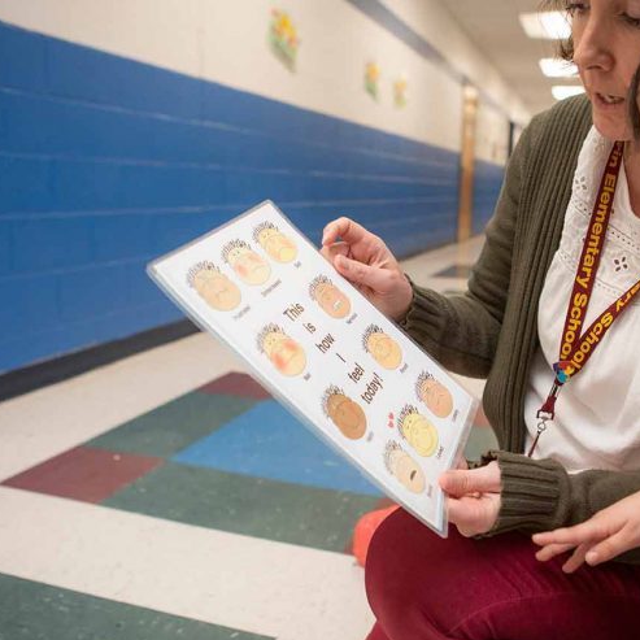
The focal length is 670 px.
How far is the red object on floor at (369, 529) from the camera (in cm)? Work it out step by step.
Edge pixels: (395, 504), (359, 566)
Physical size ≈ 14.7 cm
Size in pixels = sqrt((395 - 359)^2 + (566 - 504)^2) = 72 px
Distance from the camera = focal length * physical size / size in pixels = 670 * 14.7 / 72 = 136.8 cm
